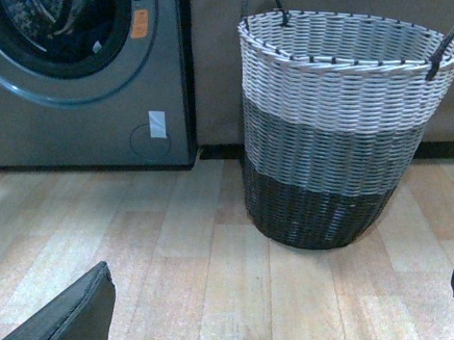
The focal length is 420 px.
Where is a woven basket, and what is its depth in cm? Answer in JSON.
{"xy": [344, 88], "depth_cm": 69.8}
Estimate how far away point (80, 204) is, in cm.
104.3
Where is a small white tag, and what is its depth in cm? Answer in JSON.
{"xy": [158, 119], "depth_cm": 107.2}
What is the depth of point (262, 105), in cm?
73.6
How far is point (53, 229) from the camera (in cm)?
96.4
